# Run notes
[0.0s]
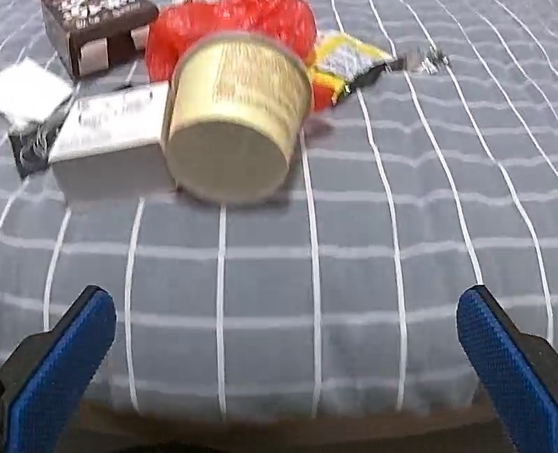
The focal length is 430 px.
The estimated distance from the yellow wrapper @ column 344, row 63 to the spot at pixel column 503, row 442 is 0.661 m.
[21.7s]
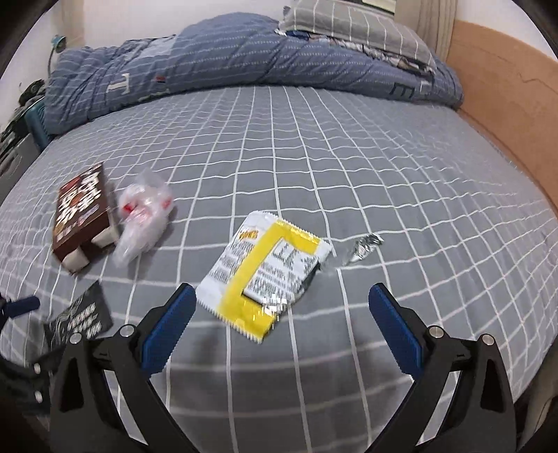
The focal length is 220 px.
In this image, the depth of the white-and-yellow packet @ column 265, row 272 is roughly 0.165 m.
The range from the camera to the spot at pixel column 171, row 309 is 0.081 m.
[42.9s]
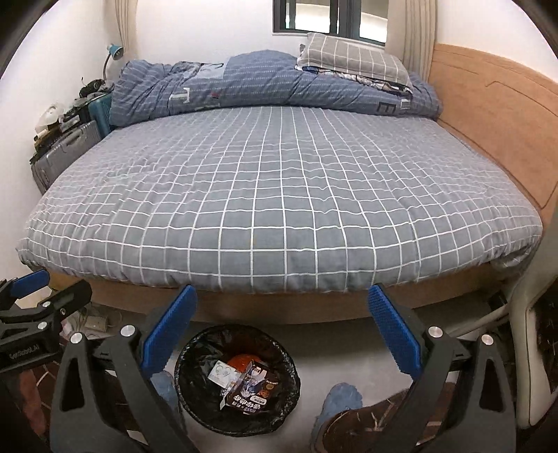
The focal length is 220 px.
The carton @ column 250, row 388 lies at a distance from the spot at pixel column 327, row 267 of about 0.419 m.
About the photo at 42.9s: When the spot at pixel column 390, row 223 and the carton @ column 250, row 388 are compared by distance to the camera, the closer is the spot at pixel column 390, row 223.
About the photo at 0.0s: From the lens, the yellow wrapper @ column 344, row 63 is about 0.331 m away.
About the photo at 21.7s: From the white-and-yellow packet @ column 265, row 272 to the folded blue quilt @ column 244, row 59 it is 0.692 m.
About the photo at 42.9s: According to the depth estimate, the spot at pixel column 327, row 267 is 0.310 m from the camera.
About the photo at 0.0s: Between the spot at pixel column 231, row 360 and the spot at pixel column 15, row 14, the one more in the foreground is the spot at pixel column 231, row 360.
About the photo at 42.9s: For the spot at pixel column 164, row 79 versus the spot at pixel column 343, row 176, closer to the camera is the spot at pixel column 343, row 176.
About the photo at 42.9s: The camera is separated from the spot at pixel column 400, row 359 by 0.067 m.
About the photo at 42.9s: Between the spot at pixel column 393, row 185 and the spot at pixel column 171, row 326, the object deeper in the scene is the spot at pixel column 393, row 185.
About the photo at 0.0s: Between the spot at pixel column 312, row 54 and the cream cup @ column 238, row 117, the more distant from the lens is the spot at pixel column 312, row 54.
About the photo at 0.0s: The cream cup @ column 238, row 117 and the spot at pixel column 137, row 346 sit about 0.128 m from each other.
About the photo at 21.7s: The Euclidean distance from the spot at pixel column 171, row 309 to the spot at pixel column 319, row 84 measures 0.777 m.
